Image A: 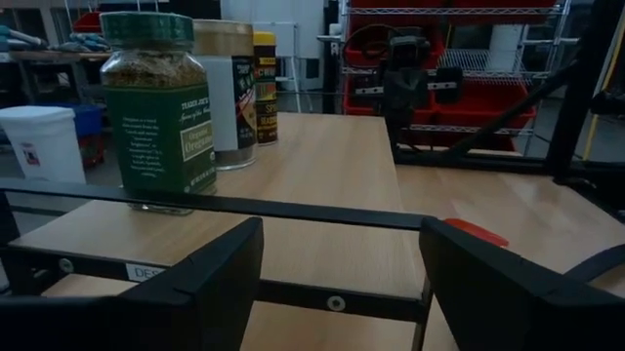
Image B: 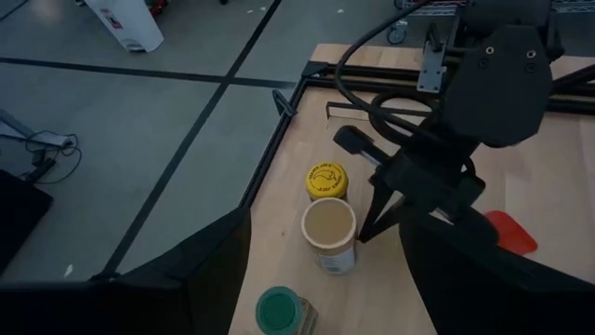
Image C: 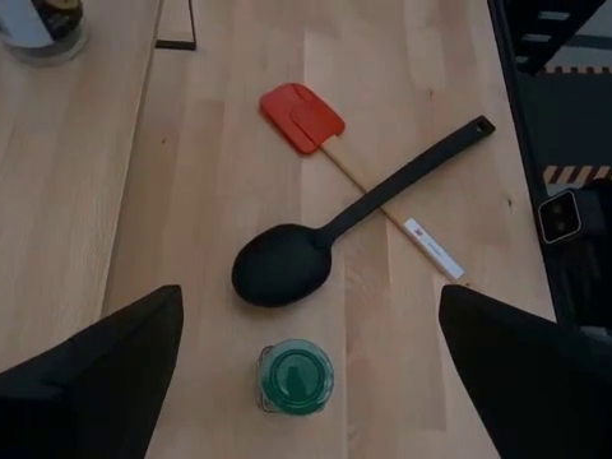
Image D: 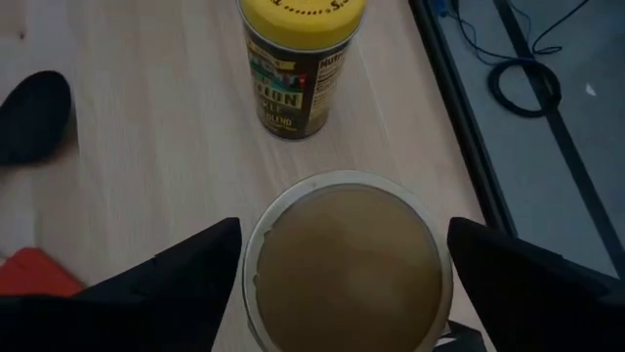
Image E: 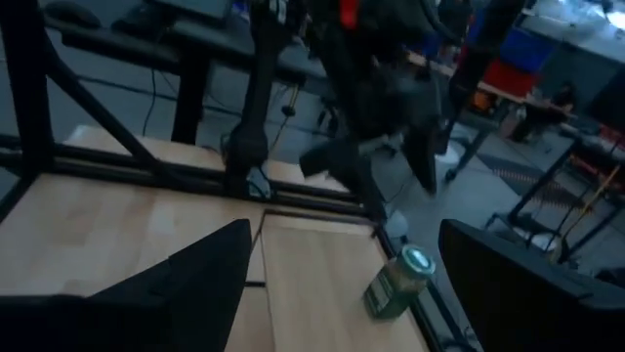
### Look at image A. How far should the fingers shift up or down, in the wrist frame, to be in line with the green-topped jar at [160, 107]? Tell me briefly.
35 millimetres up relative to the gripper axis.

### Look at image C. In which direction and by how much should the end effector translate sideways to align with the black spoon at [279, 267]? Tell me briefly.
I'd say 7 millimetres left.

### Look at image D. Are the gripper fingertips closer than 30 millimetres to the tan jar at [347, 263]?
yes

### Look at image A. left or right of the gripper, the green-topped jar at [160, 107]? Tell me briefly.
Left, no doubt.

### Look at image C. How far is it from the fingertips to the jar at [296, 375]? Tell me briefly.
That's about 155 millimetres.

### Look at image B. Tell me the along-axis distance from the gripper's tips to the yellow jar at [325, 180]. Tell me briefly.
About 226 millimetres, forward only.

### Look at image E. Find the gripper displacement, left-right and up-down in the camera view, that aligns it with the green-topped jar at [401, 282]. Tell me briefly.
Adjust 91 millimetres right and 193 millimetres down.

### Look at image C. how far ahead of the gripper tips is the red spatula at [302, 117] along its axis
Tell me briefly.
It's 365 millimetres.

